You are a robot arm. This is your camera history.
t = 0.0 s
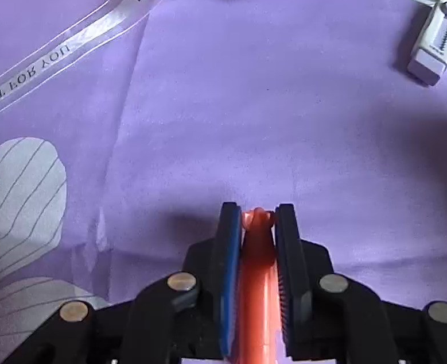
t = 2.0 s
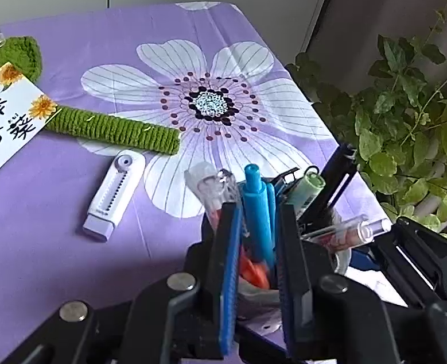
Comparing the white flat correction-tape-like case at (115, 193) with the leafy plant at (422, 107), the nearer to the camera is the white flat correction-tape-like case.
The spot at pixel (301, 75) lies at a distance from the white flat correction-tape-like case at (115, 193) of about 51.3 centimetres.
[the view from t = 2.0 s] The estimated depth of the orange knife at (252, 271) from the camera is 14.5 centimetres.
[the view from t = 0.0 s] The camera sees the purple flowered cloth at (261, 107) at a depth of 16.6 centimetres.
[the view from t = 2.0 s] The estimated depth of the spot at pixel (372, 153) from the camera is 49.6 centimetres.
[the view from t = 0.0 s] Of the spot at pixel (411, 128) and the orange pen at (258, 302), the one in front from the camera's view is the orange pen at (258, 302).
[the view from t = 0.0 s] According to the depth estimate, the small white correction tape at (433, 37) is 16.7 centimetres from the camera.
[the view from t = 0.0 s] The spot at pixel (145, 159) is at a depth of 15.7 centimetres.
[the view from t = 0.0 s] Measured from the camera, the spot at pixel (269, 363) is 11.6 centimetres away.
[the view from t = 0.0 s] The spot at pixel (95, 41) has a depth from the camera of 18.2 centimetres.
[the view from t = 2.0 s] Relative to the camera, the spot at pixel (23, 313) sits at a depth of 20.3 centimetres.
